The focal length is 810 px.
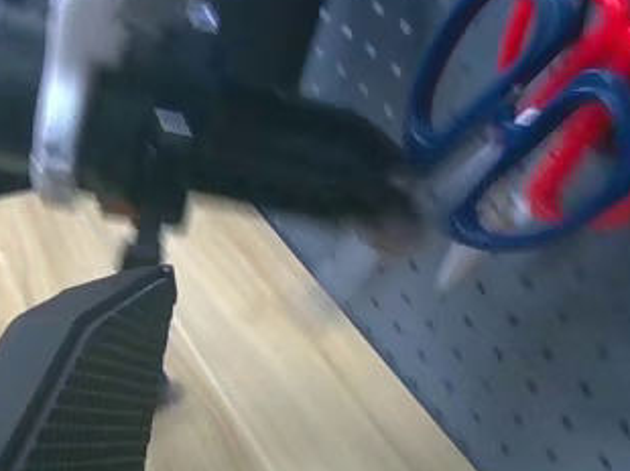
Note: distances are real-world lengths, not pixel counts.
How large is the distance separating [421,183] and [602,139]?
64 millimetres

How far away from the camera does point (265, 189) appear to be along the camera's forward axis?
0.250 m

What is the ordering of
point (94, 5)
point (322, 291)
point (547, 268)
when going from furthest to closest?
point (322, 291), point (547, 268), point (94, 5)

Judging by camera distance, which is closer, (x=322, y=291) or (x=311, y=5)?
(x=311, y=5)

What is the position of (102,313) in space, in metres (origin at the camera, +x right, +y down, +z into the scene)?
(-0.022, 0.008, 0.084)

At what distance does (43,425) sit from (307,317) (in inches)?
17.25

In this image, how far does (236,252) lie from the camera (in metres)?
0.550

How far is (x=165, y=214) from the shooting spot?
9.73 inches

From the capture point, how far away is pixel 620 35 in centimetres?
24.4

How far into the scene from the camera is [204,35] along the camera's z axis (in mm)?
234

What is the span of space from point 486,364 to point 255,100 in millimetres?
209

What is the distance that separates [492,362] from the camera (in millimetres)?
389

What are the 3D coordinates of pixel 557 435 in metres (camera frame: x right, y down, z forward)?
(0.111, 0.091, 0.361)

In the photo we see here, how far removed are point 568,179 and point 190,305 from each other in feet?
0.926

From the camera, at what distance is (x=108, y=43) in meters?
0.218

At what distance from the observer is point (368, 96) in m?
0.430

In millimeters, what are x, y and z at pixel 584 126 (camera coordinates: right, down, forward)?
(90, -36, 263)

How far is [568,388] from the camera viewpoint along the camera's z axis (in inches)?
13.70

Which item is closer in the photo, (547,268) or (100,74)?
(100,74)

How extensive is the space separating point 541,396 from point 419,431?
0.096m

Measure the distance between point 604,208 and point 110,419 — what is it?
0.212 meters

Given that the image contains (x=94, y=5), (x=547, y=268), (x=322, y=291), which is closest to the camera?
(x=94, y=5)

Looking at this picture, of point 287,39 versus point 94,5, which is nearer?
point 94,5
